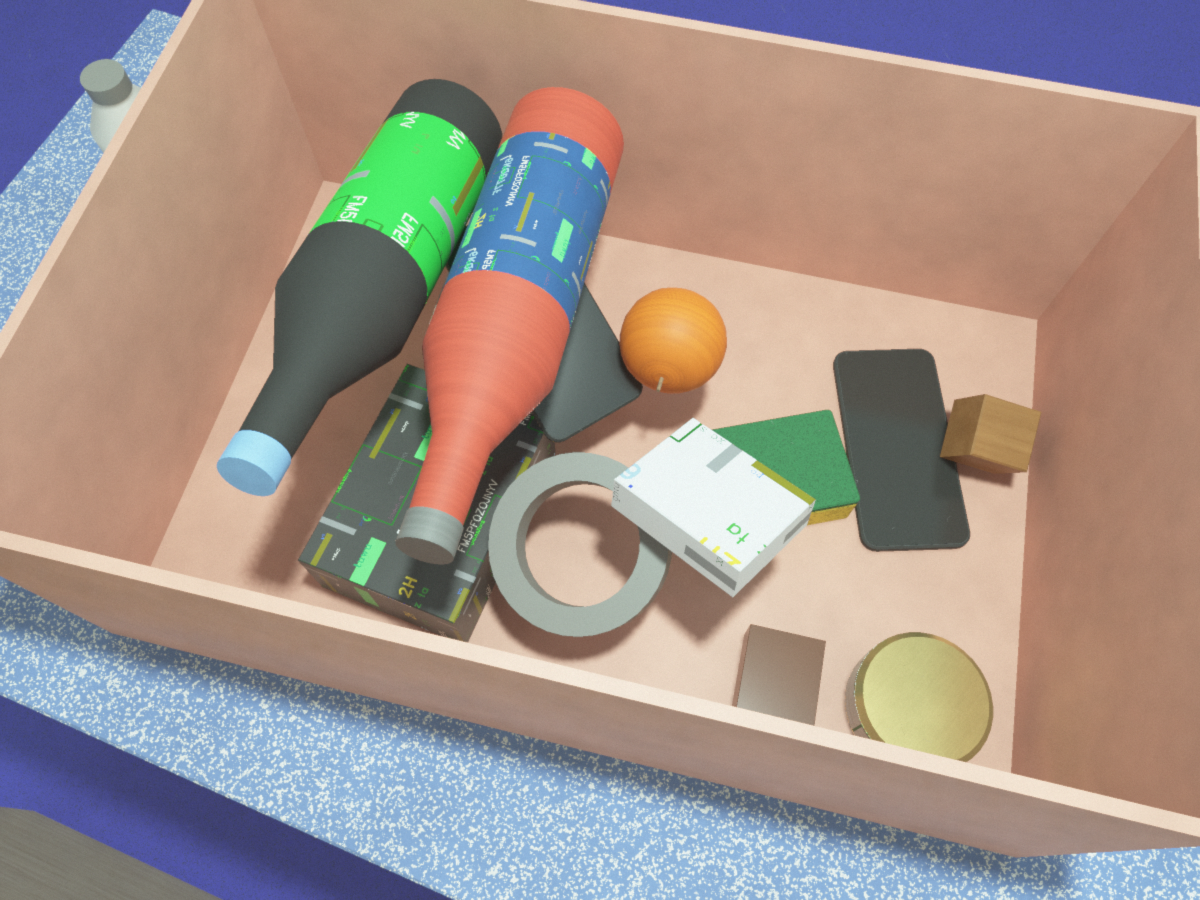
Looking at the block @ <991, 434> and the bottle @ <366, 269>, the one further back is the block.
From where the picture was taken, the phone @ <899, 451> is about 69 centimetres away.
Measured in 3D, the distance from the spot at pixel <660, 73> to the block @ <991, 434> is 32 centimetres.
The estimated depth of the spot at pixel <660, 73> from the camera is 61 centimetres.
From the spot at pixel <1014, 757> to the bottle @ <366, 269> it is 49 centimetres.
